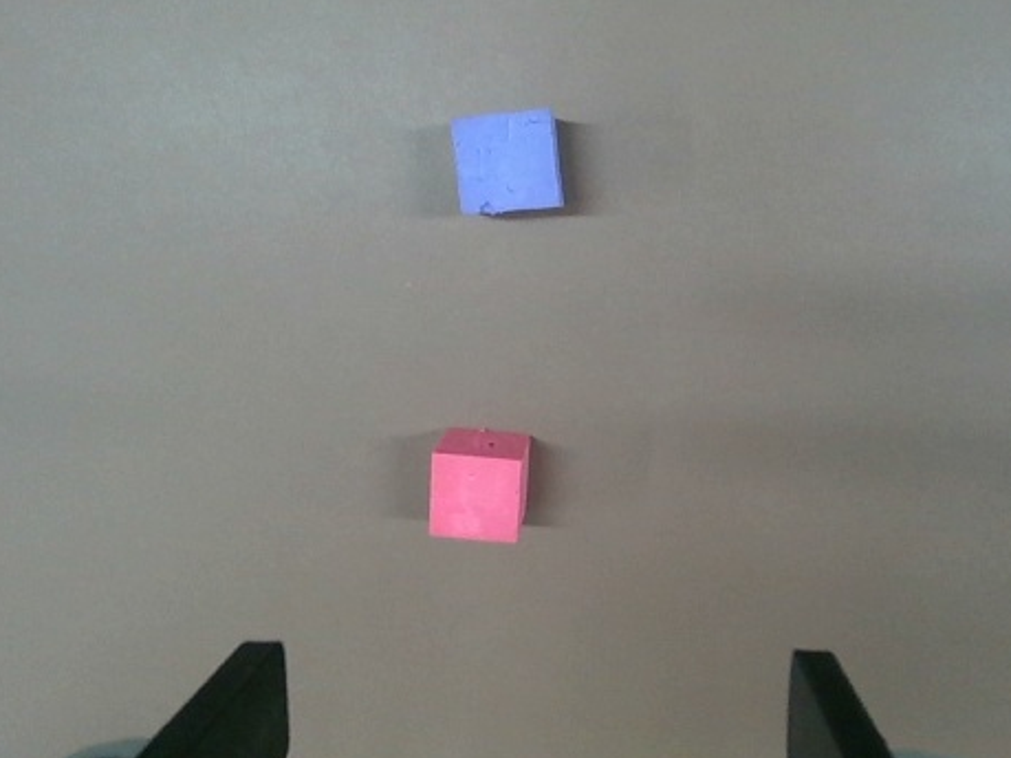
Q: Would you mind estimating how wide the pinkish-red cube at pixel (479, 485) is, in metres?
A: Around 0.066 metres across.
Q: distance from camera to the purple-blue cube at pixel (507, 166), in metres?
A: Its depth is about 0.524 metres.
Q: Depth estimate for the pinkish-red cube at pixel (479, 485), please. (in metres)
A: Looks like 0.567 metres.
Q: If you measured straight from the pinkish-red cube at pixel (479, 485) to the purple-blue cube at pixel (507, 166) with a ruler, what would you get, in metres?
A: Around 0.207 metres.
